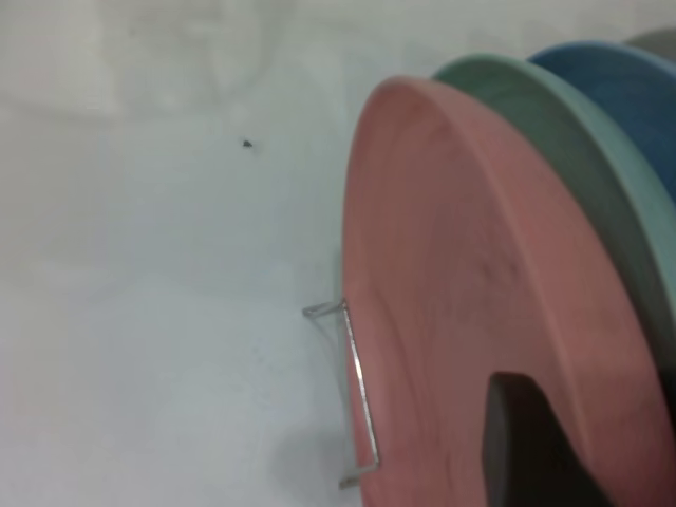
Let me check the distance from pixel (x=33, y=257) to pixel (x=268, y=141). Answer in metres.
They're about 0.140 metres apart.
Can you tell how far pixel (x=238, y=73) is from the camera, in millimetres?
The depth is 378 millimetres.
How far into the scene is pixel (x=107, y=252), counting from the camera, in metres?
It's 0.339 metres away.
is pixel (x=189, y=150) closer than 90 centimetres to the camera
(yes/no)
Yes.
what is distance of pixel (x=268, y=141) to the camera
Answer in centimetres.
It's roughly 36.8 centimetres from the lens.
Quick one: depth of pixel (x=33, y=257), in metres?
Close to 0.334 metres.
